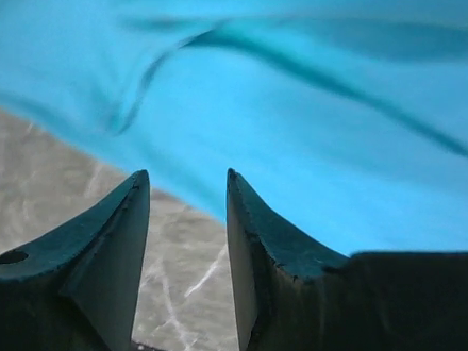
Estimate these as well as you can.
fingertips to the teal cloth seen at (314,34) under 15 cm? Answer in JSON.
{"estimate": true}
